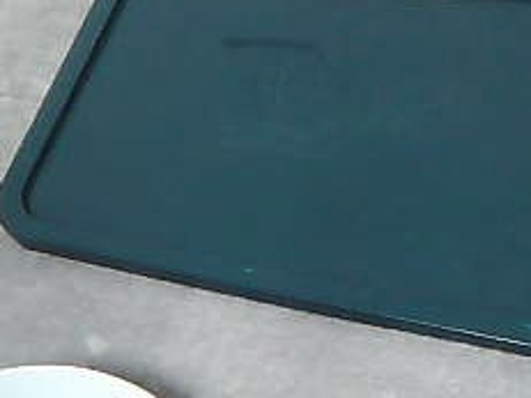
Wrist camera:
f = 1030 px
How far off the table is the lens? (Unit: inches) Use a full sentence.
The lens's height over the table is 13.2 in.

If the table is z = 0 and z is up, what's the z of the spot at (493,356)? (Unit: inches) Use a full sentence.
The spot at (493,356) is 0.0 in above the table.

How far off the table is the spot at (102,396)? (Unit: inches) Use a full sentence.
Relative to the table, the height of the spot at (102,396) is 0.6 in.

